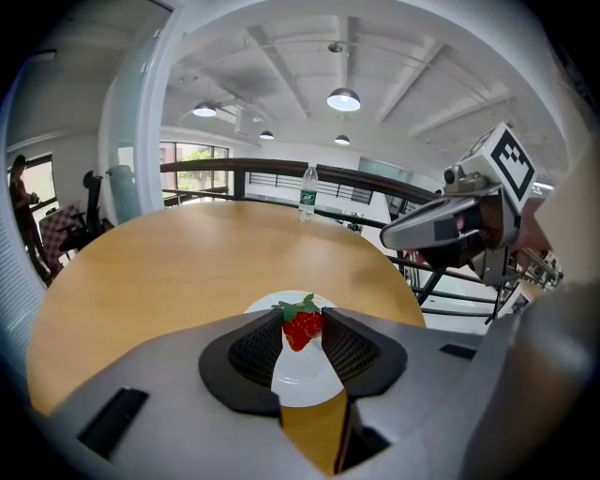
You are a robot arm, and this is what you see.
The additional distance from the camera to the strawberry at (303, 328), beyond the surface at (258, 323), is 0.024 m.
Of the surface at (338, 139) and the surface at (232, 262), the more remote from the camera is the surface at (338, 139).
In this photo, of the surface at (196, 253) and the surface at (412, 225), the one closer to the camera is the surface at (412, 225).
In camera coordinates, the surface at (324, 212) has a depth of 0.730 m.
